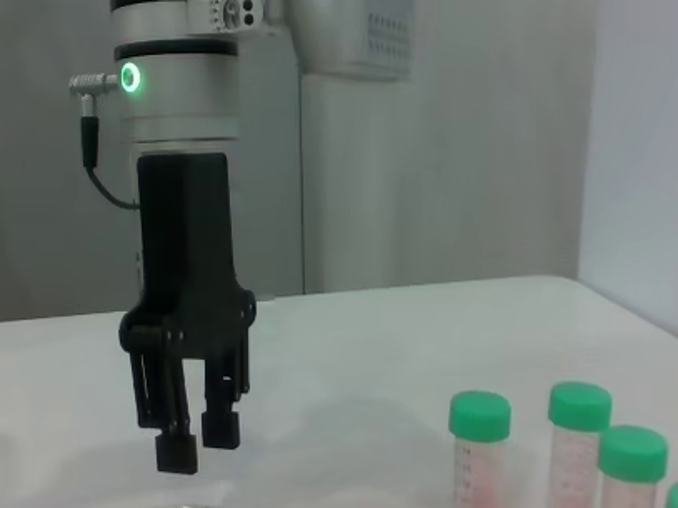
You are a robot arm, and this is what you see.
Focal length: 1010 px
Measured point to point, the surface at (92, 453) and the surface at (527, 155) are 23.2 inches apart.
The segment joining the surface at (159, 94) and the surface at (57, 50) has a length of 51.1 inches.
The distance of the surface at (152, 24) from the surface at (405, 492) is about 11.2 inches.
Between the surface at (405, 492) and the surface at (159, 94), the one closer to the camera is the surface at (159, 94).
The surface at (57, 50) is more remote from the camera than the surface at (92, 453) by 41.3 inches.
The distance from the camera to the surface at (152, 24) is 16.4 inches.
